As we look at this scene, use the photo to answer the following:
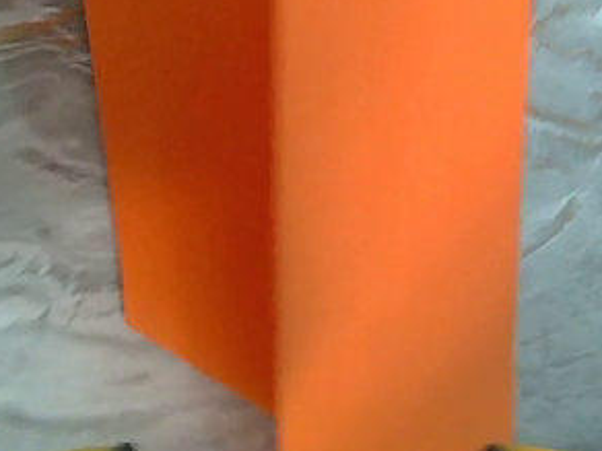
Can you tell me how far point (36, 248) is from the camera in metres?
0.130

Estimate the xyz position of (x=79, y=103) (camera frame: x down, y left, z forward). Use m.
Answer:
(-0.020, 0.035, 0.128)

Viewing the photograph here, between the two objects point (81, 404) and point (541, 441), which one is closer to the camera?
point (81, 404)

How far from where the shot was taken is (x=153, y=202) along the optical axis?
0.129m

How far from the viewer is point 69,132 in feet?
0.422

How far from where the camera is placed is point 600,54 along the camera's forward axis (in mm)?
209

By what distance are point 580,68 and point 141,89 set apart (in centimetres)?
12.8

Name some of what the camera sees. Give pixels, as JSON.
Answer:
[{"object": "orange paper", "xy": [394, 106]}]

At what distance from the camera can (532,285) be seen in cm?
21.2

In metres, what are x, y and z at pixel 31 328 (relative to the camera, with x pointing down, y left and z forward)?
(0.017, 0.044, 0.132)

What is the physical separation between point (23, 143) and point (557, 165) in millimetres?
137

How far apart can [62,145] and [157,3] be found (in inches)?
1.14

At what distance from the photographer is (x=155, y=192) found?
12.8cm

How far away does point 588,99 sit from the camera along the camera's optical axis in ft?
0.690

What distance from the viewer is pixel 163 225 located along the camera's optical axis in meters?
0.129
